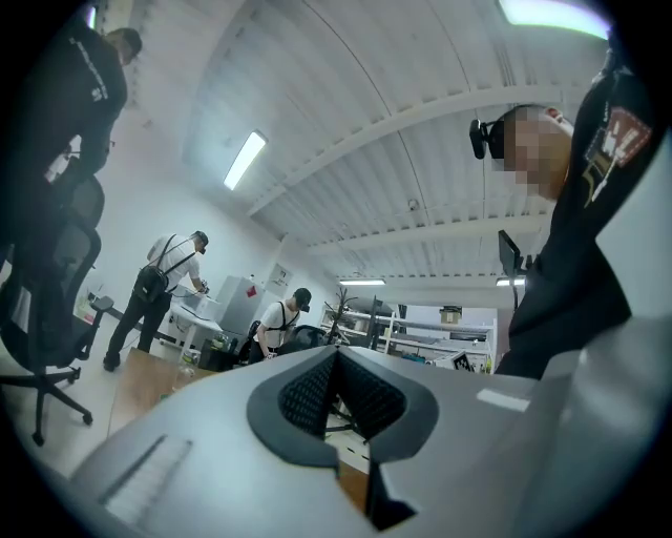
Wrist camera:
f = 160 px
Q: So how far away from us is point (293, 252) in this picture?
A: 348.7 centimetres
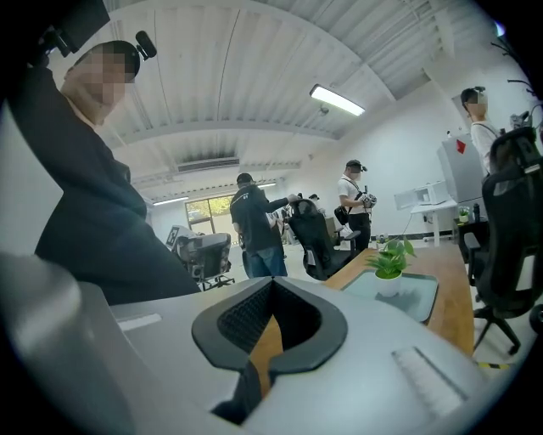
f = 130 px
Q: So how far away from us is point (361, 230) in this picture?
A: 134.1 centimetres
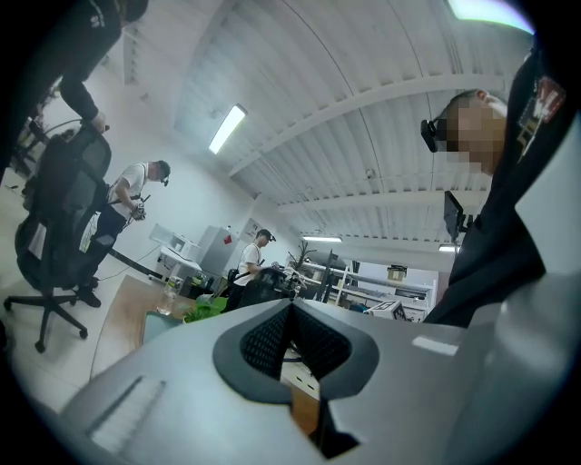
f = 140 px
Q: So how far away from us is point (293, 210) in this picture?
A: 330.9 centimetres
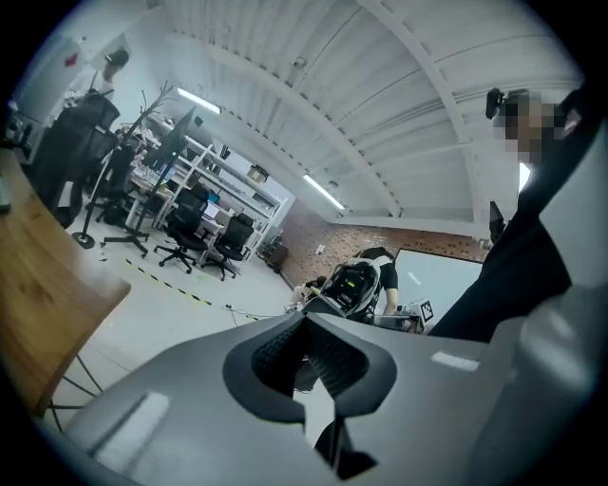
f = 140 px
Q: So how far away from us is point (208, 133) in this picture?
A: 267.9 centimetres
